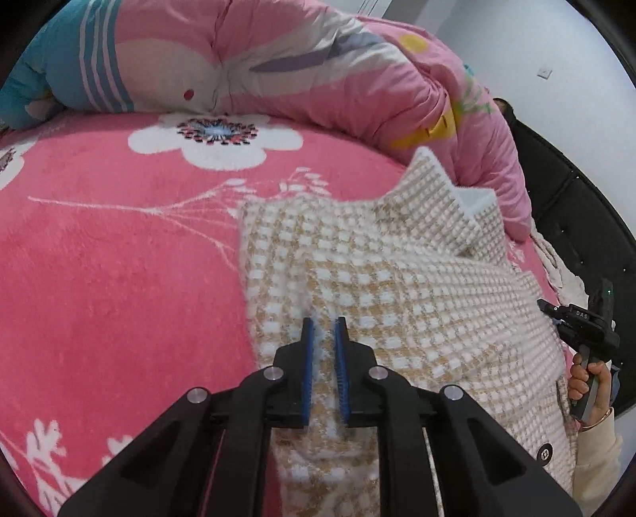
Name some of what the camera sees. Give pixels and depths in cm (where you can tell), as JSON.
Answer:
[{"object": "beige-and-white checked woolly coat", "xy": [397, 271], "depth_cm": 15.7}, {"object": "pink flowered bed blanket", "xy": [119, 258], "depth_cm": 12.0}, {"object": "bunched pink quilt", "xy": [318, 59], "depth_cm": 28.2}, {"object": "dark button", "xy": [545, 453]}]

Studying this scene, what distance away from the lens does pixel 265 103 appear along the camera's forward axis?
0.343 m

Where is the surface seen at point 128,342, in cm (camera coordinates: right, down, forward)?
(-9.9, 3.8, 9.6)

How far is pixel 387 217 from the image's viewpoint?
0.234m

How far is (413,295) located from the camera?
5.94 inches

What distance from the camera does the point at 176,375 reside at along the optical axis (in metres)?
0.098

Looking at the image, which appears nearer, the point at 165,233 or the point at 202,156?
the point at 165,233

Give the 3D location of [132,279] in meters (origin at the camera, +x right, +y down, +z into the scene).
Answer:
(-0.111, 0.006, 0.117)

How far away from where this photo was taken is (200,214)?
175mm

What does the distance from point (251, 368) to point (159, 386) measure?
0.162 ft

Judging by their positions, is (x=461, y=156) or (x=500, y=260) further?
(x=461, y=156)

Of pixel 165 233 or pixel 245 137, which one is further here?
pixel 245 137

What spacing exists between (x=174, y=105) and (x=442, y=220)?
1.414ft

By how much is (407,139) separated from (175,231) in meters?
0.433

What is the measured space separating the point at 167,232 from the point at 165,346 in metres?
0.085

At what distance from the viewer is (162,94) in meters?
0.252

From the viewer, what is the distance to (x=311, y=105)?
1.145 ft

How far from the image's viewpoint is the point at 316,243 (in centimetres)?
16.1
